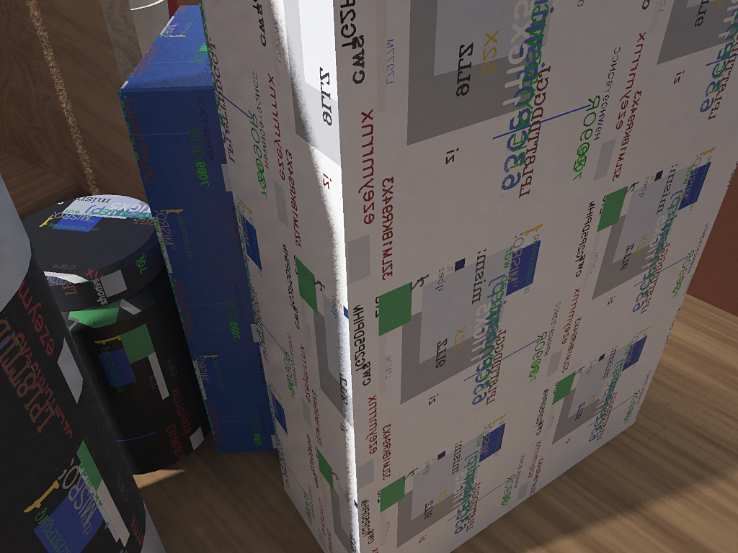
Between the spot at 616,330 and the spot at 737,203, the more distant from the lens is the spot at 737,203.
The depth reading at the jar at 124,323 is 212 mm.
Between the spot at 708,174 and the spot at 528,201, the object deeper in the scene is the spot at 708,174.
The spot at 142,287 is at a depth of 216 mm.
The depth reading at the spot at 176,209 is 194 mm.
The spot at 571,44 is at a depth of 127 mm.
